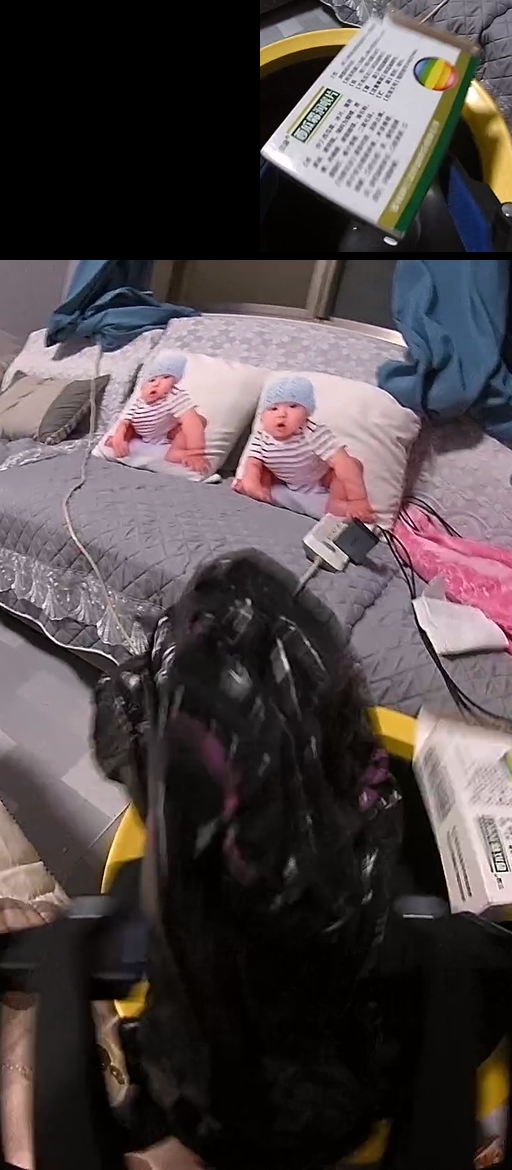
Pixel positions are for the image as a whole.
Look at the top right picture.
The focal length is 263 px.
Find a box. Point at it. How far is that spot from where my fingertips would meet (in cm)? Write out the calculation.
Where the fingertips would meet: at (359, 163), depth ~ 12.9 cm
Box: at (373, 128), depth ~ 10.3 cm
Ahead = object depth - fingertip depth = 10.3 - 12.9 = -2.6 cm
Right of the fingertips ~ 0.5 cm
Down from the fingertips ~ -2.2 cm
Distance = sqrt(ahead**2 + right**2 + down**2) = sqrt((-2.6)**2 + 0.5**2 + (-2.2)**2) = 3.4 cm
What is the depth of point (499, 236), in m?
0.062
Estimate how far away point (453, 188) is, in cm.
9.2
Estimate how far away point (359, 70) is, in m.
0.120
